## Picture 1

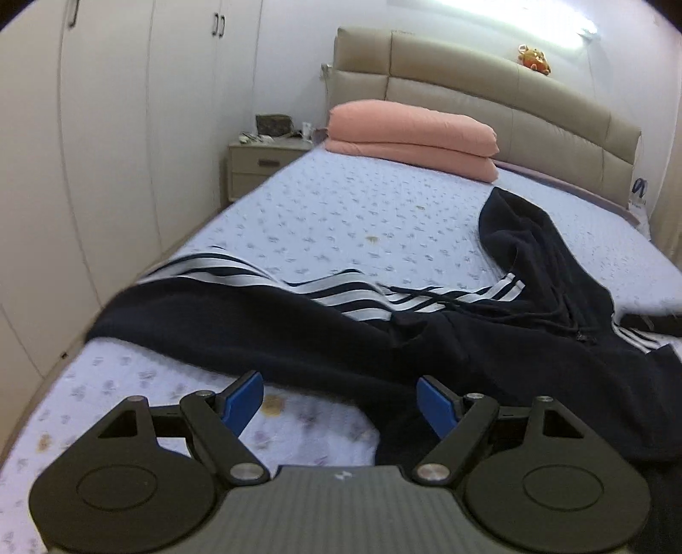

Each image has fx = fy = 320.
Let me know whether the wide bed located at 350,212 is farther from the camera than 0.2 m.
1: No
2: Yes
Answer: 2
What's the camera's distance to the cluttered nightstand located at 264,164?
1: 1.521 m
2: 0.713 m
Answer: 1
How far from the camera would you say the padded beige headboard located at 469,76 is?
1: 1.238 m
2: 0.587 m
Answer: 1
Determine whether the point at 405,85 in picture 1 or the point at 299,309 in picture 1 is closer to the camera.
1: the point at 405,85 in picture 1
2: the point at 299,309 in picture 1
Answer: 2
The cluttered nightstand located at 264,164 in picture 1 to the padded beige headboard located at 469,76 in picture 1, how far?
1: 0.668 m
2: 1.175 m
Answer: 2
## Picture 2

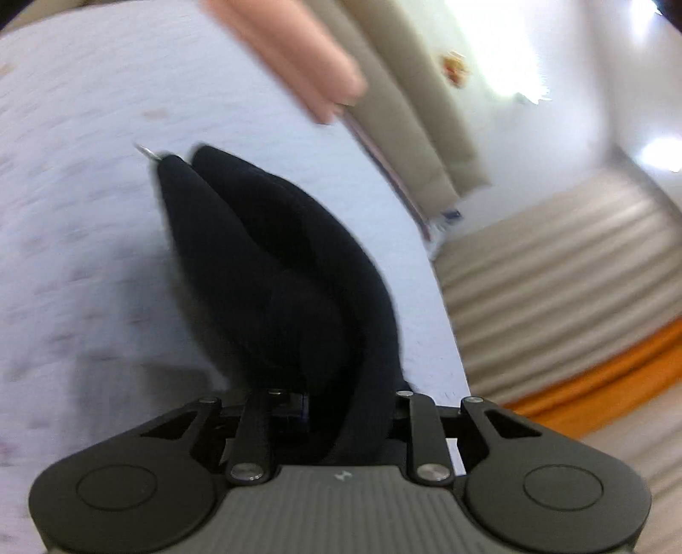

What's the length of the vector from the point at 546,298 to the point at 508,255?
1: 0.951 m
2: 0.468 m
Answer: 2
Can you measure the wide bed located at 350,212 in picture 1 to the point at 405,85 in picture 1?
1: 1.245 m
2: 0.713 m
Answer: 1
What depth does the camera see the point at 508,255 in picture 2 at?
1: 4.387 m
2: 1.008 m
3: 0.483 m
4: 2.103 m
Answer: 4
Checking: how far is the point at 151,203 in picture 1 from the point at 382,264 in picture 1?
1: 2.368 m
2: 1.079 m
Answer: 2
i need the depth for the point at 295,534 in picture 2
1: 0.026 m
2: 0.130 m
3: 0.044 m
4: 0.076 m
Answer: 3
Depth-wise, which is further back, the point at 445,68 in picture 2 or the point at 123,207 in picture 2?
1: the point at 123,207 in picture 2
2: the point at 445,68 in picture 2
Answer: 2
